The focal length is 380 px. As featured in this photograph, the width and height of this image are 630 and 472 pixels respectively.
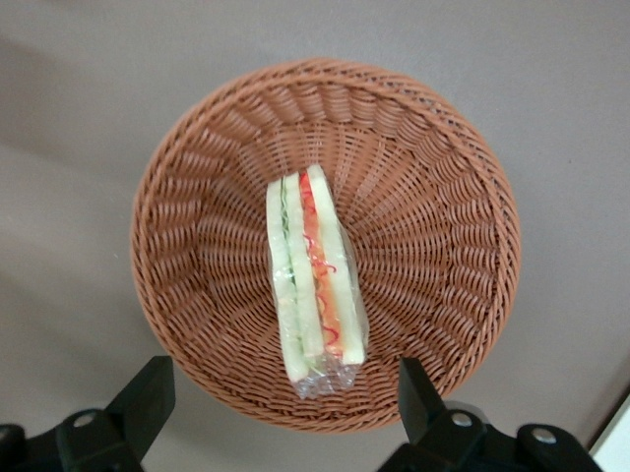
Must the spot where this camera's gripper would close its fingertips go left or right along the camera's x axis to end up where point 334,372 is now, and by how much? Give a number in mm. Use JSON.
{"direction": "right", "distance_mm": 22}

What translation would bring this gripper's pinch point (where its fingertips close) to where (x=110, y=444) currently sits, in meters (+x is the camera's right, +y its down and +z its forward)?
(-0.038, -0.003, -0.072)

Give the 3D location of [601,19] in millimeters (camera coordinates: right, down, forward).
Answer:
(209, -164, 281)

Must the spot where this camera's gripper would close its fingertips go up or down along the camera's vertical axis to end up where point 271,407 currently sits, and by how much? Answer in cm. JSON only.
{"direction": "down", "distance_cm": 9.1}

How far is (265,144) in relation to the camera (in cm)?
30.7

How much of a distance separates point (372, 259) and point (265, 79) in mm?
161

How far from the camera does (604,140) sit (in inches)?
11.87

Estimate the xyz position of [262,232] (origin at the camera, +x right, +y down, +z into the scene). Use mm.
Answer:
(-46, -7, 321)

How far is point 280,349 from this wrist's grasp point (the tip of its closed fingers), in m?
0.20

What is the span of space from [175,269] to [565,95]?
34.2cm

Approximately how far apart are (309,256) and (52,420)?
1.201ft

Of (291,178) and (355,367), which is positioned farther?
(291,178)

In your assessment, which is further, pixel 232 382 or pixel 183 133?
pixel 232 382

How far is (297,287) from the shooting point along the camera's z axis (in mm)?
244

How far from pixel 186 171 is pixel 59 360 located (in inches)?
10.14

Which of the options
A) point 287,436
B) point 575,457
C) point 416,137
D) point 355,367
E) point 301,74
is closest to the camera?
point 575,457

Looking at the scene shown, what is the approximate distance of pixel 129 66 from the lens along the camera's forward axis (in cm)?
31.2

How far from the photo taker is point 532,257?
1.079 ft

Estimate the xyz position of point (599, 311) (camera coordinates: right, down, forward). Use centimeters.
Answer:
(25.1, 6.2, 33.7)

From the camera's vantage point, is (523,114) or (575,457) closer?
(575,457)

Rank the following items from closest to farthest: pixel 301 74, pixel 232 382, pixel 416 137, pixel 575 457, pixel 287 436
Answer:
pixel 575 457, pixel 301 74, pixel 416 137, pixel 232 382, pixel 287 436

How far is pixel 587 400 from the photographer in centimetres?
35.9

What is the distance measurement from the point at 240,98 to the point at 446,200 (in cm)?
17.5

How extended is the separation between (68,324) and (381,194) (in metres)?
0.33

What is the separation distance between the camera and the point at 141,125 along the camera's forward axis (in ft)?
1.06

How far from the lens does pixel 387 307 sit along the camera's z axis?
33.2 cm

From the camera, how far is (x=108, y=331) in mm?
375
